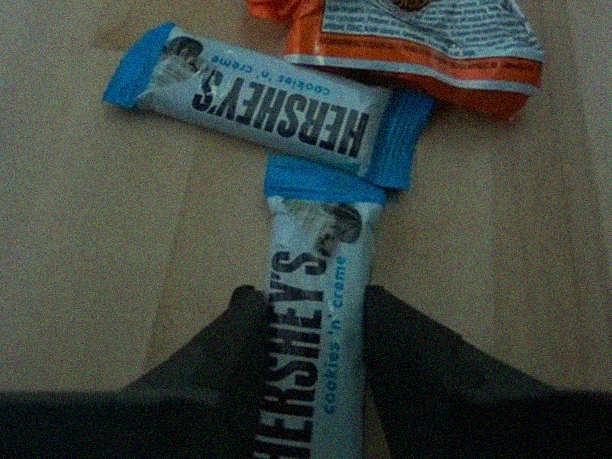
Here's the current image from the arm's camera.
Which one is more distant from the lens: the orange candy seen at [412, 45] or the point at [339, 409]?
the orange candy seen at [412, 45]
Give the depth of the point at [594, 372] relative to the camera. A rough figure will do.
11 cm
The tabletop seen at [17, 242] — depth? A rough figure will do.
11 cm
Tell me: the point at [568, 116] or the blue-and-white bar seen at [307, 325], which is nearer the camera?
the blue-and-white bar seen at [307, 325]
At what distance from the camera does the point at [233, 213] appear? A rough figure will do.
12 cm
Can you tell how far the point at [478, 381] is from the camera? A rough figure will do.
6 cm
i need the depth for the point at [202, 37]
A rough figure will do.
13 cm
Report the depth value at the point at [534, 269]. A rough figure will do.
12 cm
